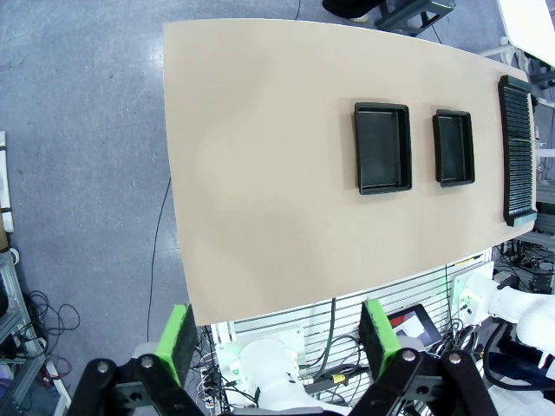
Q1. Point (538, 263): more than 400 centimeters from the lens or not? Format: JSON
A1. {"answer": false}

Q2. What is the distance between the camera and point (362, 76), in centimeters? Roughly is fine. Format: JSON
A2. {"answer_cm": 61}

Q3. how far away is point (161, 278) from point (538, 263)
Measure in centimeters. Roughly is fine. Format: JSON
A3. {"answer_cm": 297}

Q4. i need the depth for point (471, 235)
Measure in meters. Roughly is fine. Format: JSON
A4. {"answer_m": 0.78}

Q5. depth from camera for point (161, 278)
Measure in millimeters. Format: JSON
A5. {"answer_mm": 1418}

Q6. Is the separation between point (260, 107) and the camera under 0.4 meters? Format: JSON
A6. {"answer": false}

